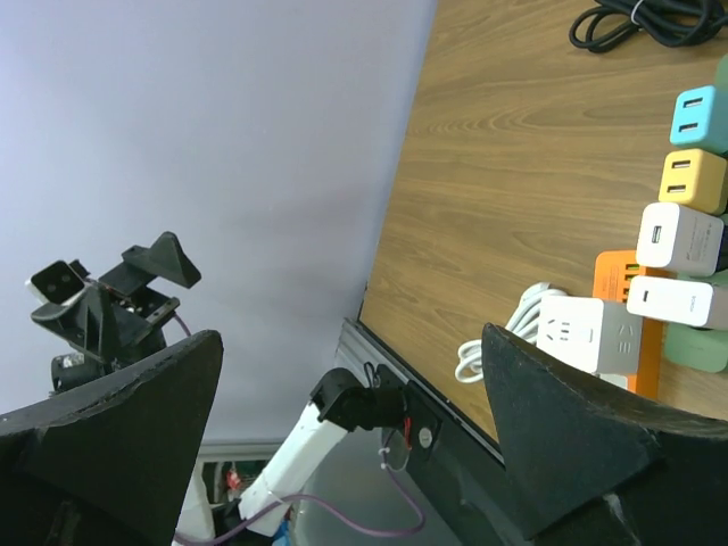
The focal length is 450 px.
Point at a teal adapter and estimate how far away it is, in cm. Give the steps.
Location: (701, 107)
Endpoints: (698, 88), (698, 147)
Apparent size = 147 - 88 = 59 px
Physical size ≈ 4.1 cm
Depth = focal length * physical size / apparent size = 450 * 4.1 / 59 = 31.3 cm
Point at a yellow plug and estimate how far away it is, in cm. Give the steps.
Location: (694, 173)
Endpoints: (690, 206), (702, 150)
Apparent size = sqrt((702 - 690)^2 + (206 - 150)^2) = 57 px
Physical size ≈ 3.8 cm
Depth = focal length * physical size / apparent size = 450 * 3.8 / 57 = 30.0 cm
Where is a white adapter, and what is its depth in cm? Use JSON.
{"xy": [593, 334], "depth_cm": 34.5}
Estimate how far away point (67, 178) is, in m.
0.707
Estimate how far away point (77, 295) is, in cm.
42.7
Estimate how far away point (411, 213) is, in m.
0.787
